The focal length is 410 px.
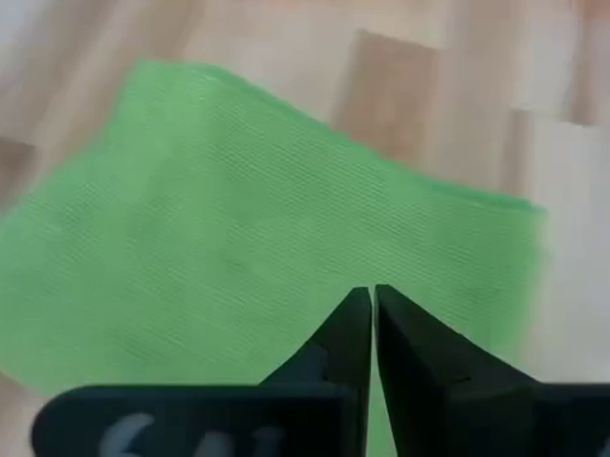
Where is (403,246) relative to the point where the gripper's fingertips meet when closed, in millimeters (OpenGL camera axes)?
(29, 12, -81)

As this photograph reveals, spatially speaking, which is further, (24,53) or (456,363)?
(24,53)

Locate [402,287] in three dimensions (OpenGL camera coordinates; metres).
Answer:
(0.044, -0.027, -0.182)

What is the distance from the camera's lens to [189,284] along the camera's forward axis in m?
0.182

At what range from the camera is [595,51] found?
0.747 feet

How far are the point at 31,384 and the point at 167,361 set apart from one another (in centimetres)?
5.5

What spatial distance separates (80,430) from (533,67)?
26.2cm

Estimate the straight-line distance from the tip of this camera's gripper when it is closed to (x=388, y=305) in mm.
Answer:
19

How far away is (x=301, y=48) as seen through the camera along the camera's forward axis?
0.226 m

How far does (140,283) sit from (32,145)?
91 millimetres

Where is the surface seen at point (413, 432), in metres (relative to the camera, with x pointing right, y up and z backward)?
(0.019, -0.036, -0.071)

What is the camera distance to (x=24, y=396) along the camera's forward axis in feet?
0.554

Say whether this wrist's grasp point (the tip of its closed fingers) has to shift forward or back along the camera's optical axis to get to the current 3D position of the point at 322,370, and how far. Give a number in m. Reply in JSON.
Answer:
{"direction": "back", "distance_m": 0.046}

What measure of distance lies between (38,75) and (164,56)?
0.063m

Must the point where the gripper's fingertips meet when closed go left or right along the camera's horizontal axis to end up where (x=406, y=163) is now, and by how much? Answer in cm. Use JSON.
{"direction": "right", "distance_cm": 3.4}

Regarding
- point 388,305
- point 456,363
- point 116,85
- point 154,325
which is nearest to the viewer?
point 456,363

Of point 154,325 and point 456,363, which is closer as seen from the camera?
point 456,363

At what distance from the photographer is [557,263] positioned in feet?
0.617

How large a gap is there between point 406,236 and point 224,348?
9.5 cm

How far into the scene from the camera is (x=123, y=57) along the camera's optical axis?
22.3 centimetres

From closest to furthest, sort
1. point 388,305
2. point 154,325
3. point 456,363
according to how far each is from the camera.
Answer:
point 456,363 → point 388,305 → point 154,325

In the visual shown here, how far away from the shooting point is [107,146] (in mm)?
204

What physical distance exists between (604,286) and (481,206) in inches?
2.70

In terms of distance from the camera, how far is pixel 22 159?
203 millimetres

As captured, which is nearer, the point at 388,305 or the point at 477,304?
the point at 388,305

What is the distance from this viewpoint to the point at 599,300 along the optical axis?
7.19 inches

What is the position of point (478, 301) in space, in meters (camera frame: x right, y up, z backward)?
(0.079, -0.033, -0.181)
